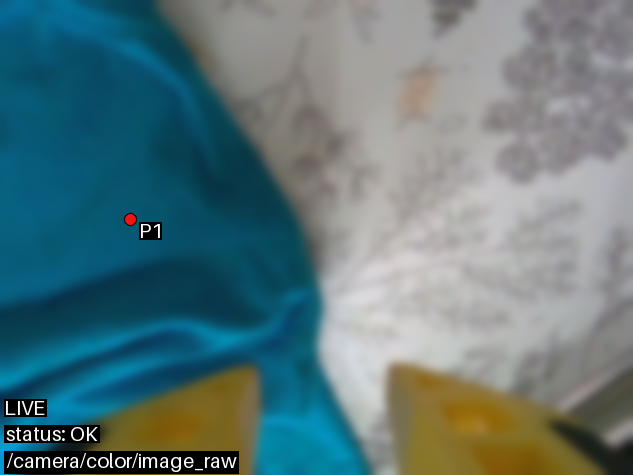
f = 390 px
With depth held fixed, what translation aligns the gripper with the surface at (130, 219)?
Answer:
Left by 6.7 cm; up by 2.1 cm
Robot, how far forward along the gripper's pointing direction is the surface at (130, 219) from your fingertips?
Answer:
About 5.5 cm
